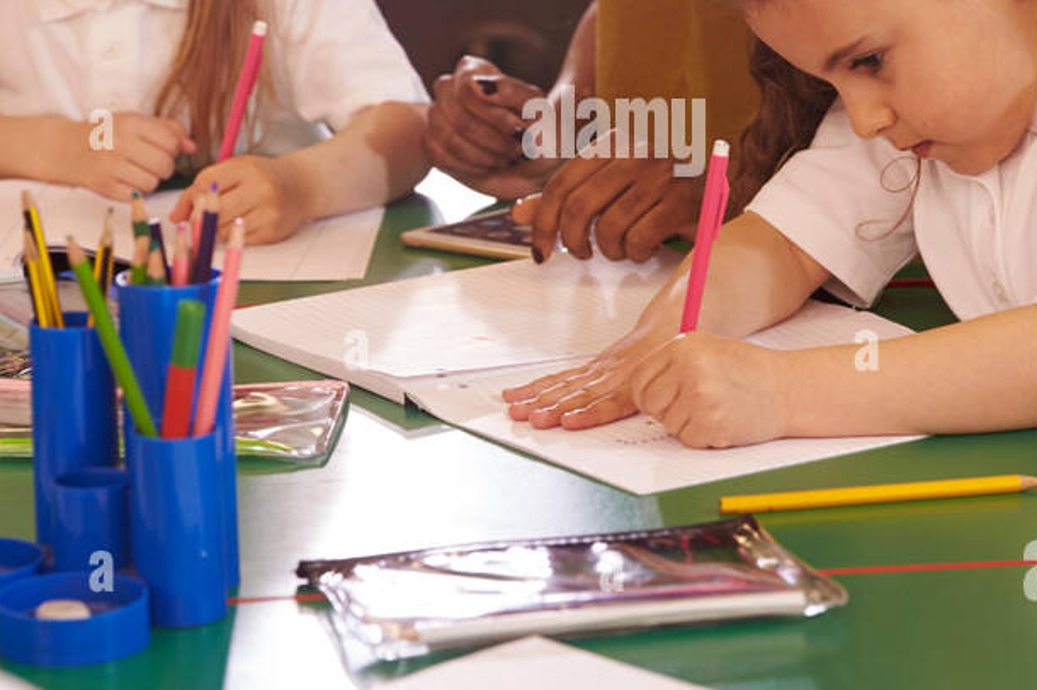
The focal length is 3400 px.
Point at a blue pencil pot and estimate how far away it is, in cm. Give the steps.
Location: (155, 371)
Opposite edges: (128, 274), (235, 583)
Span in pixels = sqrt((235 - 128)^2 + (583 - 274)^2) = 327 px
Real span ≈ 15.0 cm
Distance from the camera = focal length * real span / span in pixels = 3400 * 15.0 / 327 = 156.0 cm
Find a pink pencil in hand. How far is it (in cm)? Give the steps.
Location: (230, 141)
Opposite edges: (196, 282), (260, 21)
Span in pixels = sqrt((260 - 196)^2 + (282 - 21)^2) = 269 px
Real span ≈ 16.5 cm
Distance from the camera = focal length * real span / span in pixels = 3400 * 16.5 / 269 = 208.6 cm
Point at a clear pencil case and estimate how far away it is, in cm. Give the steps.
Location: (563, 587)
Opposite edges: (328, 604), (833, 582)
Span in pixels = sqrt((833 - 328)^2 + (604 - 582)^2) = 505 px
Real span ≈ 22.7 cm
Distance from the camera = focal length * real span / span in pixels = 3400 * 22.7 / 505 = 152.8 cm
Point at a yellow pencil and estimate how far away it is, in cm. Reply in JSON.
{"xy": [879, 493], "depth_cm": 166.2}
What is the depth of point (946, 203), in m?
2.014
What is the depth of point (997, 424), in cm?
176.8
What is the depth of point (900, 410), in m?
1.760
